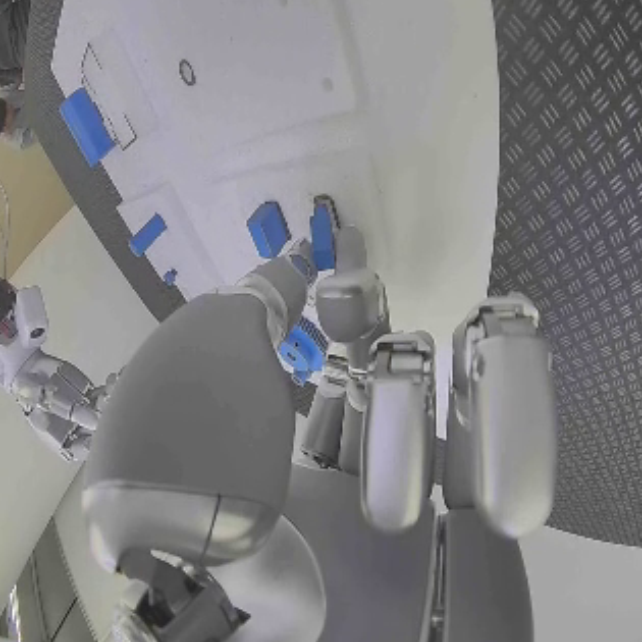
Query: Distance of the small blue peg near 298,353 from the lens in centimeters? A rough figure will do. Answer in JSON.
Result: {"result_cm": 24}
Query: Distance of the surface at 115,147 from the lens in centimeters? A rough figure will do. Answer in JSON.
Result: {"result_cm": 21}
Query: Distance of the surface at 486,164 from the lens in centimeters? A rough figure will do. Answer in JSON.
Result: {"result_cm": 9}
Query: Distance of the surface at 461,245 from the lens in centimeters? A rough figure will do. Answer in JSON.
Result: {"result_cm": 11}
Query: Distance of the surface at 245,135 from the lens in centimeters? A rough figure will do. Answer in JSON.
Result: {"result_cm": 12}
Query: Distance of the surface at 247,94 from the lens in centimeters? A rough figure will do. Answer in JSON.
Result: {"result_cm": 11}
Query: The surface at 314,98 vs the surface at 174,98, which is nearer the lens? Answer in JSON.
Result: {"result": "surface at 314,98"}
